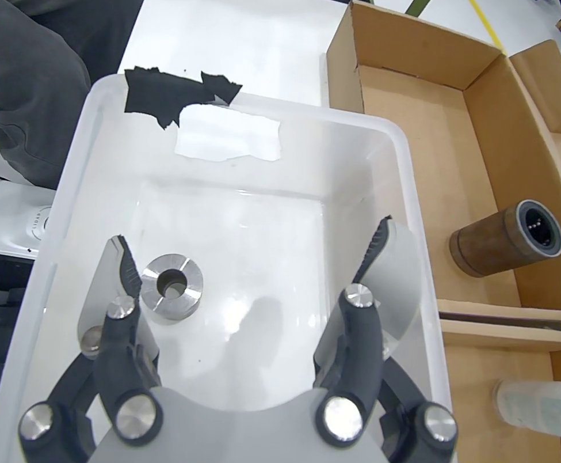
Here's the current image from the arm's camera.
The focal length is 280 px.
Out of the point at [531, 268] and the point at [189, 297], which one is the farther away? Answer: Farther: the point at [531, 268]
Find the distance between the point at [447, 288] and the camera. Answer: It's roughly 27.4 centimeters from the lens.
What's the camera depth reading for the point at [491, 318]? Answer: About 19.8 centimeters from the camera.
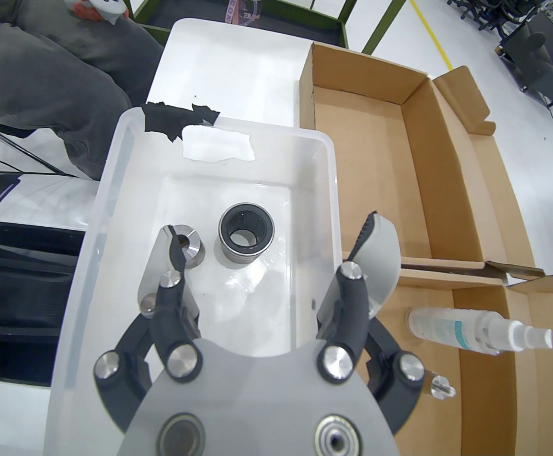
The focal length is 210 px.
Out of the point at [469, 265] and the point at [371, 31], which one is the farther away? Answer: Farther: the point at [371, 31]
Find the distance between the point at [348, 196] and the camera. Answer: It's roughly 30.0 centimeters from the lens.
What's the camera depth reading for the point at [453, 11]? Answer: About 251.1 centimeters from the camera.
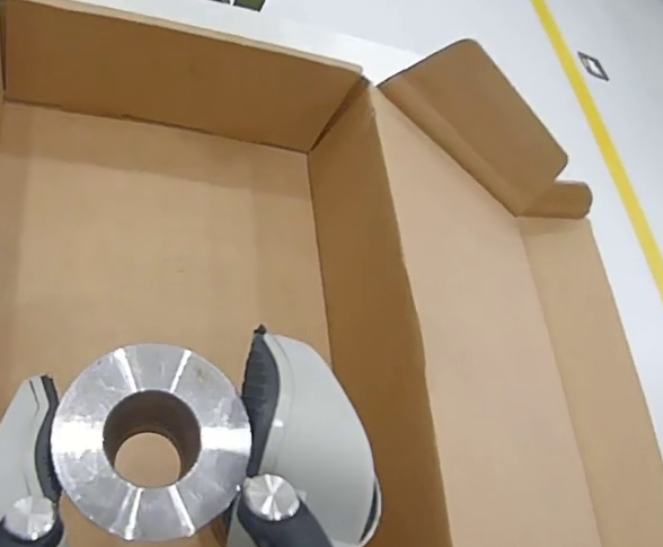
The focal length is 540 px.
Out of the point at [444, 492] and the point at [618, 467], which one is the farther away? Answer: Farther: the point at [618, 467]
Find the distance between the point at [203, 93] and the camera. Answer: It's roughly 34.3 centimeters from the lens.
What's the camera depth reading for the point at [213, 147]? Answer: About 36.6 centimeters from the camera.
